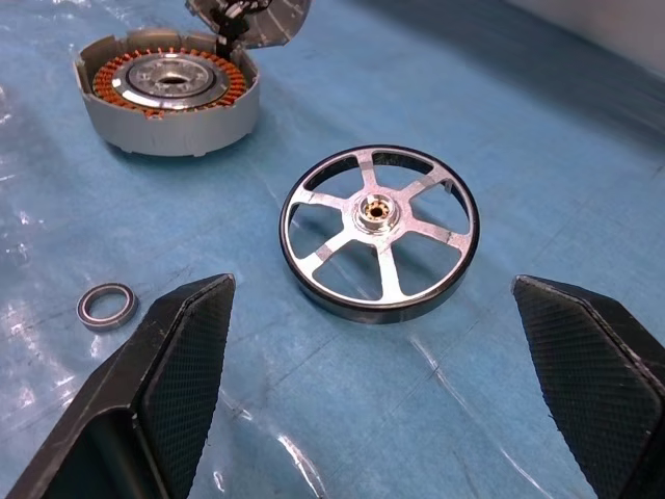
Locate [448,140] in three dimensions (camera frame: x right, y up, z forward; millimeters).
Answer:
(82, 76, 278)

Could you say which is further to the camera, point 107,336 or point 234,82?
point 234,82

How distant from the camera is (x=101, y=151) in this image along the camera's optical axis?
0.220 meters

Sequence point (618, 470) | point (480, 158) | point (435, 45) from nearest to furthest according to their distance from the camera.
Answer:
point (618, 470) → point (480, 158) → point (435, 45)

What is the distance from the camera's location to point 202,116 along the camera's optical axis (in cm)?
20.1

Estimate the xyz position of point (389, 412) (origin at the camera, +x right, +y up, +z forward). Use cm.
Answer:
(2.2, -5.8, 14.9)

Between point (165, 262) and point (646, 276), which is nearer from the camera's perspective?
point (165, 262)

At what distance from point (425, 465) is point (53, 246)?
0.563 feet

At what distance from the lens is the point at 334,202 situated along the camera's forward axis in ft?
0.601

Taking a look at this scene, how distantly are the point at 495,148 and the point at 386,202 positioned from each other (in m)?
0.145

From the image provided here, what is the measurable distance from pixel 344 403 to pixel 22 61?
0.303 m

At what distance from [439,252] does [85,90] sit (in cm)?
20.0

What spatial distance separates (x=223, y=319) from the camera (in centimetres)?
9.1

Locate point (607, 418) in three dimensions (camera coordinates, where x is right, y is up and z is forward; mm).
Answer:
(46, -27, 67)

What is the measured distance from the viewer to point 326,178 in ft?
0.681

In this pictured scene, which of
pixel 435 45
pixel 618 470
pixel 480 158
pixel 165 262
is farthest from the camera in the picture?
pixel 435 45

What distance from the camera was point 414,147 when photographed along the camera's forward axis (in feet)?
0.876

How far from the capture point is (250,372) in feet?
0.494

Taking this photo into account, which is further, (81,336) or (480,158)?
(480,158)

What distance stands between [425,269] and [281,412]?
0.311ft

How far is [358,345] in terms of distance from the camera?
165 mm

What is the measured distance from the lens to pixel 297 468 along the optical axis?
0.132 m

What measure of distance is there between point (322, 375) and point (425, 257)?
3.22 inches
